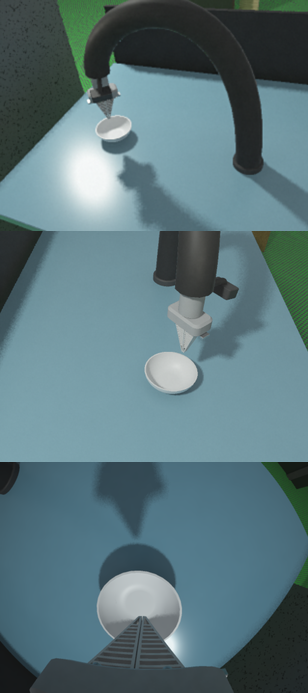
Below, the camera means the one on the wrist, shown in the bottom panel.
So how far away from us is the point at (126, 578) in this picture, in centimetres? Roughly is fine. 22 cm.
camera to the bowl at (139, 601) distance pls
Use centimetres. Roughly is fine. 24 cm.
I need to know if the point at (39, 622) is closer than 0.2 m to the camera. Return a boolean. False
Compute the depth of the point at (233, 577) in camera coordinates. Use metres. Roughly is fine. 0.24 m.
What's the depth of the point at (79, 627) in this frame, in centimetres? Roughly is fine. 26 cm.
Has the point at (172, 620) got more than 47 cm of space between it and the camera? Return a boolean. False
